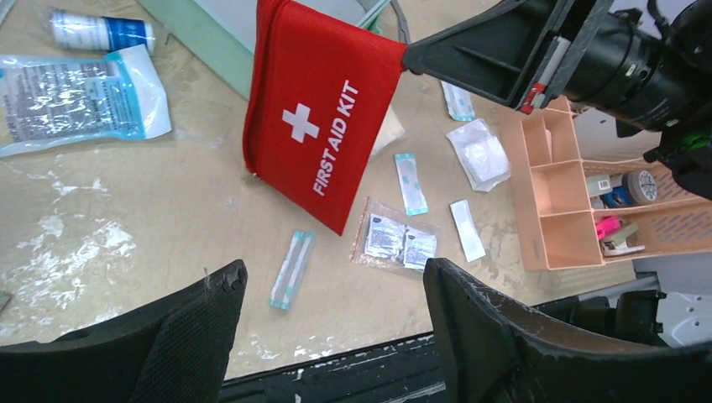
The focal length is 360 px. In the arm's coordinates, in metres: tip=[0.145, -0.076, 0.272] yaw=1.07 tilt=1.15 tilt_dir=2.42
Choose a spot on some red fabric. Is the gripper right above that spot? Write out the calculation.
Red fabric: pixel (327, 65)
Spot straight below the gripper: (239, 287)
Error right in the image ~ 0.021 m
Error up in the image ~ 0.159 m
Image right, in the arm's axes = (cos(yaw), sin(yaw)) = (cos(1.07), sin(1.07)) = (0.480, 0.877)
Image up, in the arm's axes = (-sin(yaw), cos(yaw)) = (-0.877, 0.480)
Move = error right * image right + error up * image up = 0.021 * (0.480, 0.877) + 0.159 * (-0.877, 0.480) = (-0.129, 0.095) m
Goal = tip + move = (0.145, -0.076) + (-0.129, 0.095) = (0.016, 0.019) m
Length of the move = sqrt((-0.129)**2 + 0.095**2) = 0.160 m
Lined up (within 0.02 m)? 0.160 >= 0.02, so no
